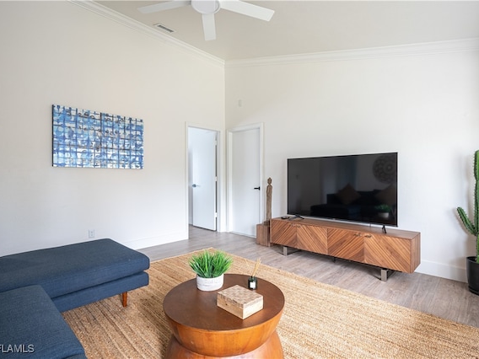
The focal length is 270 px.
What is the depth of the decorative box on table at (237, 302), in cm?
147.5
